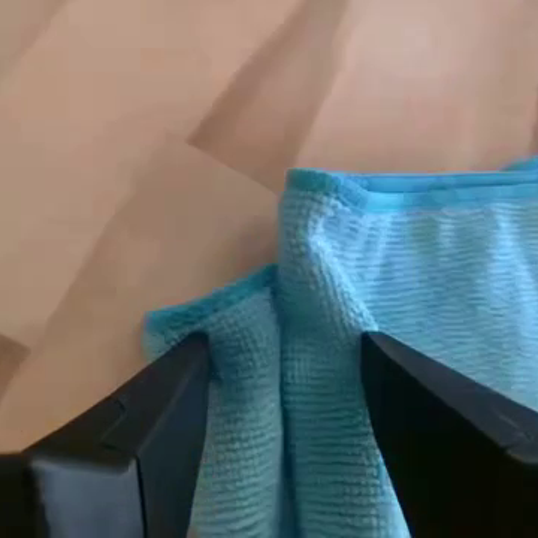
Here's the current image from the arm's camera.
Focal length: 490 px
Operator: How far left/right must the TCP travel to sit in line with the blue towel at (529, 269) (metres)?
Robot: 0.077 m to the right
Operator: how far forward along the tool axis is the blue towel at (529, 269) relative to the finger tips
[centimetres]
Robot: 4.3 cm
